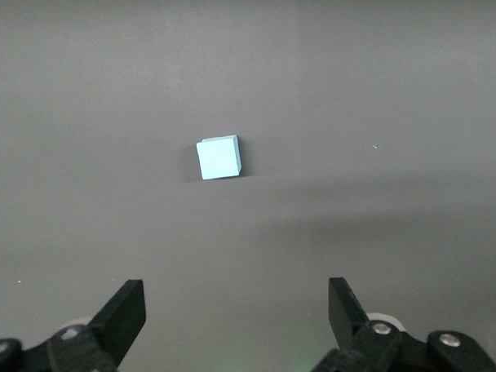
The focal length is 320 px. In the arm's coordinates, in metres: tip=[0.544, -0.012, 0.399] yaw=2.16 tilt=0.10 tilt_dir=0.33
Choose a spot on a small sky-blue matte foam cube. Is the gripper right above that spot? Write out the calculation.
Small sky-blue matte foam cube: pixel (219, 159)
Spot straight below the gripper: (258, 171)
Error right in the image ≈ -0.058 m
Error up in the image ≈ 0.030 m
Image right, in the arm's axes = (cos(yaw), sin(yaw)) = (cos(2.16), sin(2.16)) = (-0.556, 0.831)
Image up, in the arm's axes = (-sin(yaw), cos(yaw)) = (-0.831, -0.556)
Move = error right × image right + error up × image up = -0.058 × (-0.556, 0.831) + 0.030 × (-0.831, -0.556) = (0.007, -0.065) m
Goal = tip + move = (0.544, -0.012) + (0.007, -0.065) = (0.551, -0.077) m
Distance to move = √(0.007² + (-0.065)²) = 0.065 m
Lined up (within 0.02 m)? 0.065 ≥ 0.02, so no
